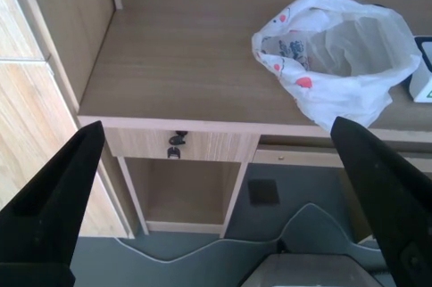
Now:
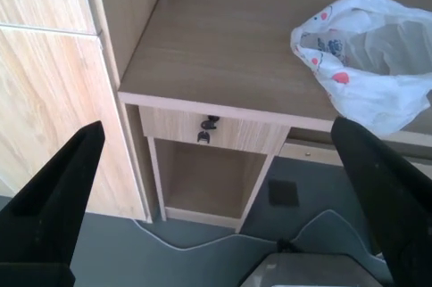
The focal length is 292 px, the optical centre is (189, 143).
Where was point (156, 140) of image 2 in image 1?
[126, 159]
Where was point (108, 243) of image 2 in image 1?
[90, 265]
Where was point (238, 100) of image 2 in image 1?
[205, 112]
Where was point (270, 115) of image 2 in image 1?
[238, 125]
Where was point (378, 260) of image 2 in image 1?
[360, 248]
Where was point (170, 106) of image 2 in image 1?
[134, 125]
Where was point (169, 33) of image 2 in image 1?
[127, 47]
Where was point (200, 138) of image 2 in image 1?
[170, 154]
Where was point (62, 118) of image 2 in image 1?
[22, 146]
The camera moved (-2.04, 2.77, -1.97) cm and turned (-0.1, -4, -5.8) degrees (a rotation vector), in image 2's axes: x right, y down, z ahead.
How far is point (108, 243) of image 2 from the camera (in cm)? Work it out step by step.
Match in image 1: (90, 265)
Lens distortion: small
Corrected for the turn = (90, 265) rotated by (0.1, 4, 5.8) degrees = (101, 252)
Shift in y = 252 - 243 = 9 px, too small to triangulate
Depth ~ 107.0 cm
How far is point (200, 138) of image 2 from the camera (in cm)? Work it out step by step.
Match in image 1: (170, 154)
Lens distortion: small
Corrected for the turn = (170, 154) rotated by (0.1, 4, 5.8) degrees = (189, 153)
Shift in y = 153 - 138 = 15 px
Pixels from centre = 153 - 143 = 10 px
Depth = (focal length * move down - pixels from centre * move ahead) / shift = (292 * 2.77 - 10 * (-1.97)) / 15 = (808.84 - (-19.7)) / 15 = 828.54 / 15 = 55.2 cm
